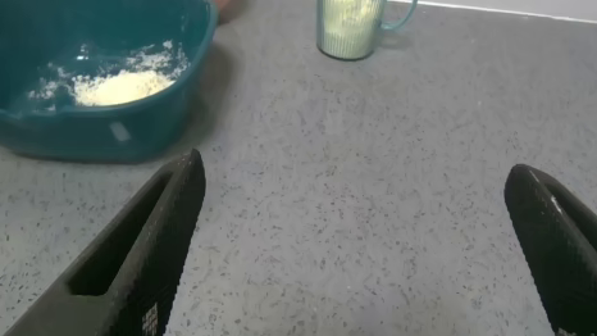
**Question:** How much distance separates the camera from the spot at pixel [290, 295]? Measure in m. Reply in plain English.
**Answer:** About 0.283 metres from the camera.

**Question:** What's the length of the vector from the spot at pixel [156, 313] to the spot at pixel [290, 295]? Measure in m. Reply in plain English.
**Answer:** Approximately 0.204 metres.

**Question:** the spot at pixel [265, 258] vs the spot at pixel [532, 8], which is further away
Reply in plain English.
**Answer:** The spot at pixel [532, 8] is farther.

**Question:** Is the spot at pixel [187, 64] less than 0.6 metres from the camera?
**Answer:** yep

